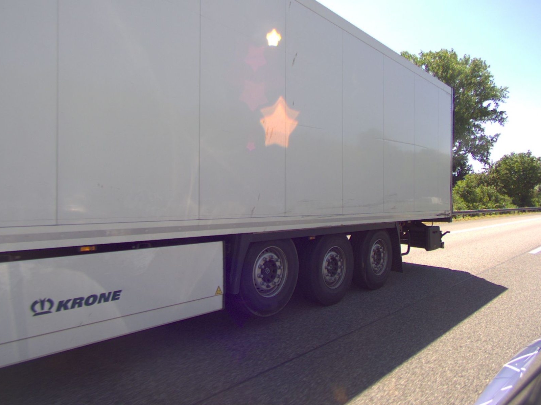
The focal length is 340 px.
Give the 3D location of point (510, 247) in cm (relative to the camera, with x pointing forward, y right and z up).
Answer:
(1088, 730, -133)

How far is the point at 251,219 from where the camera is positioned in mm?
3465

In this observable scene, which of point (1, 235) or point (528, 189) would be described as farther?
point (528, 189)

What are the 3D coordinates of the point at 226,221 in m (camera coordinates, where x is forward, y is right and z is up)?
(3.23, -0.44, -0.18)

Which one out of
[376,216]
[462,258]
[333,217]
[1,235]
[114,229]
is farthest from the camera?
[462,258]

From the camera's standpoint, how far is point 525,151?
54.3 m

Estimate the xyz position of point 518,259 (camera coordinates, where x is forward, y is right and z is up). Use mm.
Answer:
(8898, 6172, -1372)

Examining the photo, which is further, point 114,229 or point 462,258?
point 462,258

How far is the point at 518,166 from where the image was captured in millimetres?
54989

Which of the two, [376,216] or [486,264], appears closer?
[376,216]

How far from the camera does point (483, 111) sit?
255 ft

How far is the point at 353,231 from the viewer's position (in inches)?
234

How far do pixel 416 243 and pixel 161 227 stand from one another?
6.35 m

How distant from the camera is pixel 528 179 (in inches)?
2126

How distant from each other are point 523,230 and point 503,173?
37480 millimetres

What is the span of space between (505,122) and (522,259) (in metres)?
92.1

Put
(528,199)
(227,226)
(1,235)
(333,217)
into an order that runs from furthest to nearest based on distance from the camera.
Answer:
(528,199) > (333,217) > (227,226) > (1,235)

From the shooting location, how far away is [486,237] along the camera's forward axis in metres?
13.9

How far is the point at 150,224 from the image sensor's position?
277cm

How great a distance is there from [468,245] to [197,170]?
10.9 m

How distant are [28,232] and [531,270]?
8943mm

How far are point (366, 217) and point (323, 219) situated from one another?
3.56 ft

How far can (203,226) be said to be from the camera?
10.1 ft
